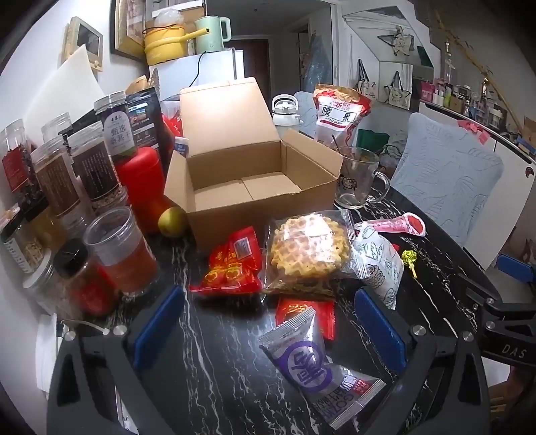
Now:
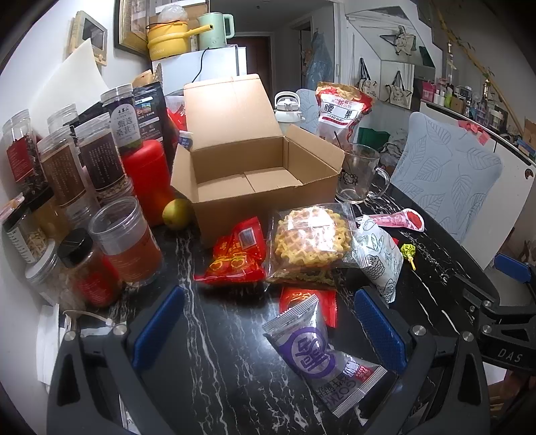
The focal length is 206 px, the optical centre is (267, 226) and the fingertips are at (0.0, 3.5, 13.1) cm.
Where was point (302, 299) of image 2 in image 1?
[299, 312]
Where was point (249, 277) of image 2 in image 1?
[244, 289]
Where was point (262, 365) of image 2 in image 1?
[258, 377]
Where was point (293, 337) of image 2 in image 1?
[290, 350]
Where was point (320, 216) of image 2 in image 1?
[317, 225]
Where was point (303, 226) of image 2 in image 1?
[299, 236]
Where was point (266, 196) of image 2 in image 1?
[262, 204]
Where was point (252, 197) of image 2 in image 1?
[248, 205]
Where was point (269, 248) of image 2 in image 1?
[265, 258]
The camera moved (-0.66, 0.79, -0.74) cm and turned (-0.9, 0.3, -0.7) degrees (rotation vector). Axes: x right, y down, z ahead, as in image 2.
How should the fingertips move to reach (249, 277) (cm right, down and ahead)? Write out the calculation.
In image 1: (244, 289)
Lens distortion: small
With the camera's turn undone = (244, 289) rotated by (0.9, -0.3, 0.7) degrees = (242, 285)
Shift in y = 285 − 277 = 8 px, too small to triangulate
Depth ≈ 22.3 cm
Right of the camera ≈ -2.0 cm
Down from the camera ≈ 5.7 cm
Offset = (right, down, depth) − fingertips = (-2.0, 5.7, 22.3) − (0.0, 3.5, 13.1) = (-2.0, 2.2, 9.2) cm
Would closing now pinch that exact spot? no
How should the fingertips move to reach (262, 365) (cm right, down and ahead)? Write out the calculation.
In image 1: (258, 377)
Lens distortion: too large to triangulate
Depth ≈ 18.3 cm
Right of the camera ≈ -0.5 cm
Down from the camera ≈ 14.8 cm
Offset = (right, down, depth) − fingertips = (-0.5, 14.8, 18.3) − (0.0, 3.5, 13.1) = (-0.5, 11.3, 5.2) cm
Would closing now pinch that exact spot? no
